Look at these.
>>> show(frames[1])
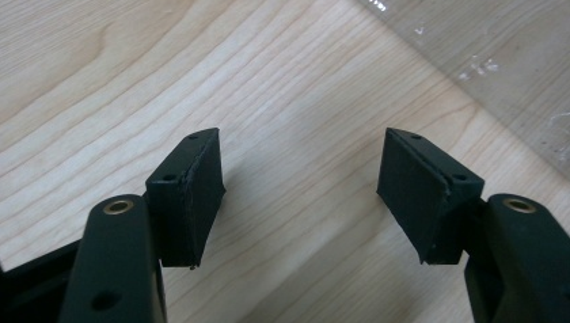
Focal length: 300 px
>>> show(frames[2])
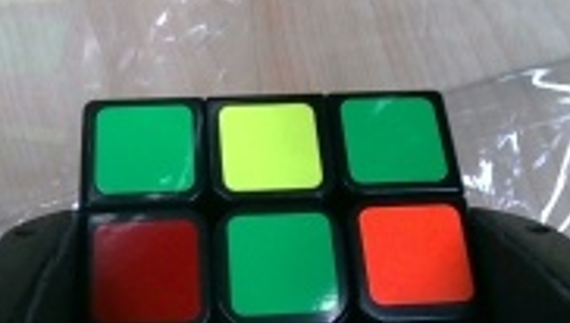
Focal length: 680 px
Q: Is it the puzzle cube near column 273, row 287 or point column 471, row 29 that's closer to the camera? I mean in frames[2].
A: The puzzle cube near column 273, row 287 is nearer the lens.
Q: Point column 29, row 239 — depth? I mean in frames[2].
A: The depth is 87 mm.
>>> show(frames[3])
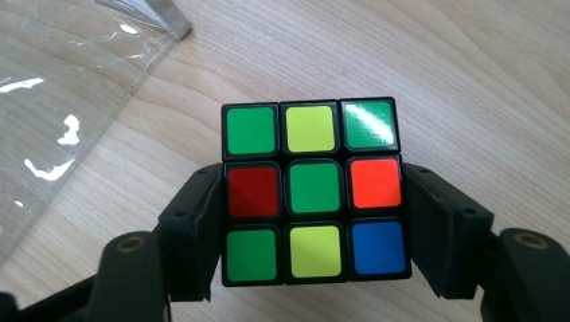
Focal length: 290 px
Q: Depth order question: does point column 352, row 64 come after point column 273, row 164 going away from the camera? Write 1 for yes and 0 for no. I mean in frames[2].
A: 1
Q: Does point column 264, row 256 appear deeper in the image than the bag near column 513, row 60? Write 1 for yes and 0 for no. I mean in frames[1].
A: 0
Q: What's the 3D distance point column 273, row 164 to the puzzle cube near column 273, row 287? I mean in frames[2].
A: The distance is about 21 mm.
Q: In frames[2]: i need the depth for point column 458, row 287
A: About 96 mm.
